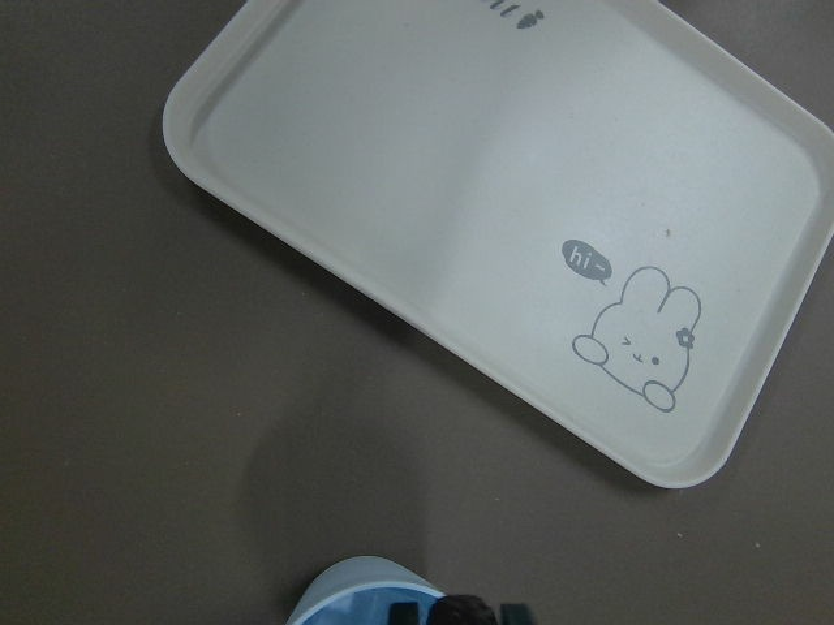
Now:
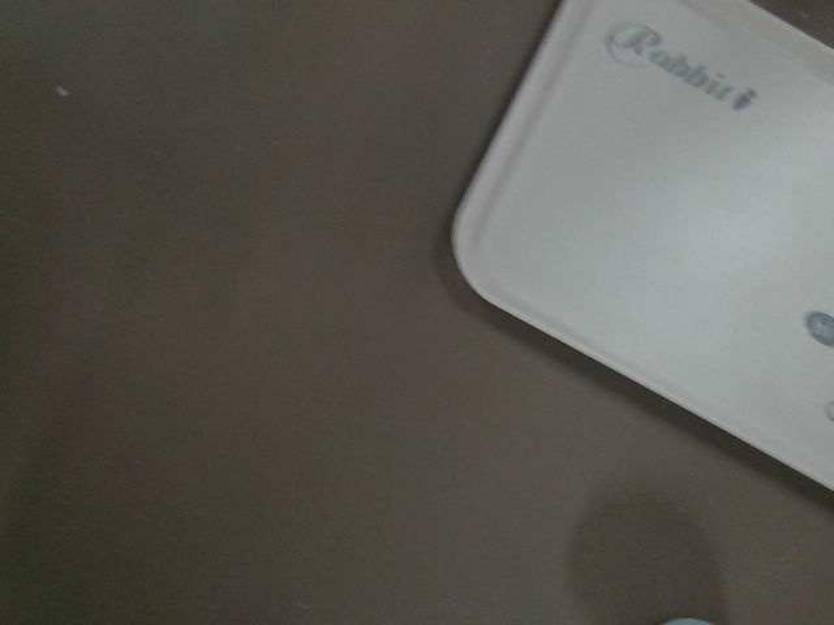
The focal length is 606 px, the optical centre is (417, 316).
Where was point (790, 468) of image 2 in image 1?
[527, 404]
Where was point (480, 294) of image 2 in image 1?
[192, 178]
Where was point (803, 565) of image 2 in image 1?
[532, 514]
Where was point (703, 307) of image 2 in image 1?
[447, 221]
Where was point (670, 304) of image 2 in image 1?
[411, 213]
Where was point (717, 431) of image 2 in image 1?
[448, 356]
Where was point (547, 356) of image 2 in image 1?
[263, 254]
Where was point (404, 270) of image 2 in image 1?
[107, 142]
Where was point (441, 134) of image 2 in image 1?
[175, 6]
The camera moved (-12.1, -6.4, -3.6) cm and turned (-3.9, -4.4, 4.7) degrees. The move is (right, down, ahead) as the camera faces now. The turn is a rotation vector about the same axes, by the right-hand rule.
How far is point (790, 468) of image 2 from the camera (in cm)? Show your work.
Same point in image 1: (527, 404)
Lens distortion: small
With the camera's turn undone = (527, 404) rotated by (3.9, 4.4, -4.7) degrees = (580, 352)
Disparity in x = 580 - 790 = -210 px
Pixels from centre = 580 - 417 = 163 px
Depth = (focal length * move right - pixels from centre * move ahead) / disparity = (606 * (-12.1) - 163 * (-3.6)) / (-210) = (-7332.6 - (-586.8)) / (-210) = -6745.8 / (-210) = 32.1 cm
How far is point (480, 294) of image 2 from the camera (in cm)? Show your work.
Same point in image 1: (192, 178)
Lens distortion: small
With the camera's turn undone = (192, 178) rotated by (3.9, 4.4, -4.7) degrees = (228, 155)
Disparity in x = 228 - 480 = -252 px
Pixels from centre = 228 - 417 = -189 px
Depth = (focal length * move right - pixels from centre * move ahead) / disparity = (606 * (-12.1) - (-189) * (-3.6)) / (-252) = (-7332.6 - 680.4) / (-252) = -8013 / (-252) = 31.8 cm
